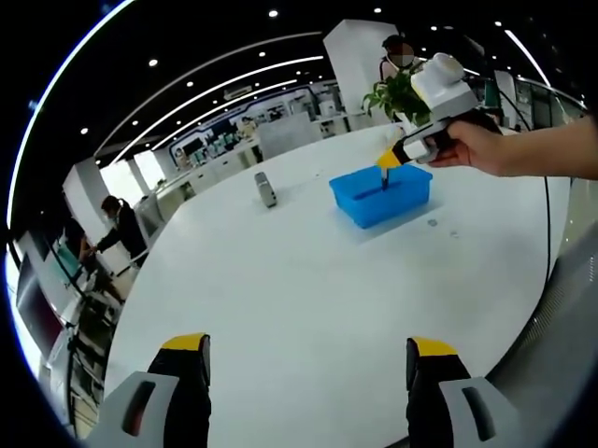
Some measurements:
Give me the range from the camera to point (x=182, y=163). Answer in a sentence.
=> Measured from the camera, point (x=182, y=163) is 13.4 feet away.
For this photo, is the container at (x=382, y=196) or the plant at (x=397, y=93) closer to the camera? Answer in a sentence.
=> Of the container at (x=382, y=196) and the plant at (x=397, y=93), nearest the camera position is the container.
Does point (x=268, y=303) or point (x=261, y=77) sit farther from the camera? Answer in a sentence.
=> Comparing point (x=268, y=303) with point (x=261, y=77), the object at greater depth is point (x=261, y=77).
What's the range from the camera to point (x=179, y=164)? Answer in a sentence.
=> The estimated depth of point (x=179, y=164) from the camera is 13.4 feet.
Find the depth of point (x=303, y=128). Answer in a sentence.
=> The camera sees point (x=303, y=128) at a depth of 5.2 feet.
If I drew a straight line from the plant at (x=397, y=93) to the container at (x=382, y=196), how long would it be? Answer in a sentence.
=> Measured in 3D, the distance from the plant at (x=397, y=93) to the container at (x=382, y=196) is 1.7 feet.
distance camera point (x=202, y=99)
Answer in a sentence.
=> Measured from the camera, point (x=202, y=99) is 12.2 feet away.
